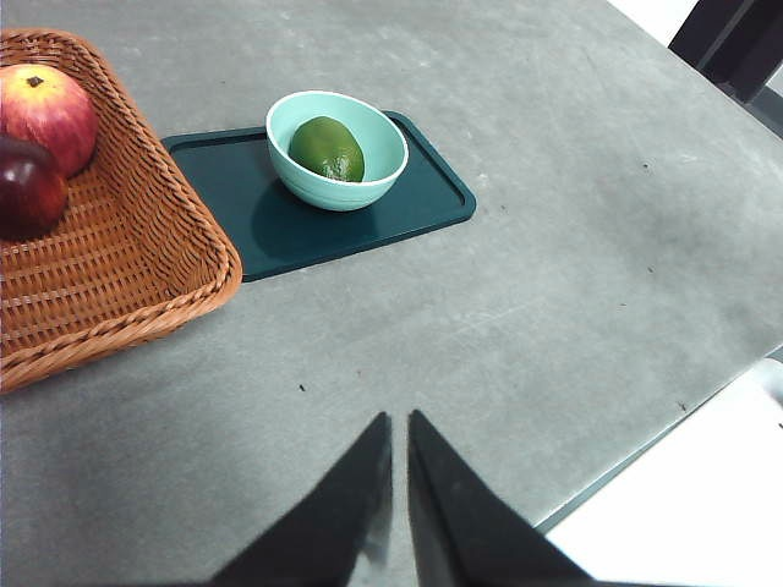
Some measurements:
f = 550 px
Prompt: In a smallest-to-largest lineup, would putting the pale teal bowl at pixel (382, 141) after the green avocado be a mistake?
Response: No.

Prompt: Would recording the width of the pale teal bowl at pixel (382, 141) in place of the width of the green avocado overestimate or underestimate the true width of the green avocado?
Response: Overestimate.

